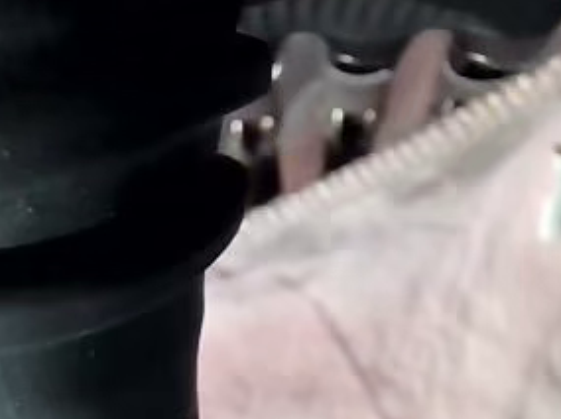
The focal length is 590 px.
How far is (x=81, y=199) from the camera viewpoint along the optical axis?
0.06m

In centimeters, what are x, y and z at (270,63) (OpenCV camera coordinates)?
(-0.1, -1.7, 7.1)

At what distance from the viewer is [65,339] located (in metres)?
0.06

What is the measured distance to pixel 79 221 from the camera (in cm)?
6.2

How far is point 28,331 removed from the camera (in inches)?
2.40

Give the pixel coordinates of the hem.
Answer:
(489, 122)

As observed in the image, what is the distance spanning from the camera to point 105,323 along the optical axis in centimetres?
6.5

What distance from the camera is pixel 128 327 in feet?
0.23

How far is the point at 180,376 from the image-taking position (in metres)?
0.08

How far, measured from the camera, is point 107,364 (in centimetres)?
7.0

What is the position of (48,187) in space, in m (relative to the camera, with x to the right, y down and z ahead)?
(-0.022, -0.002, 0.058)

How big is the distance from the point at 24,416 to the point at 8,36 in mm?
44
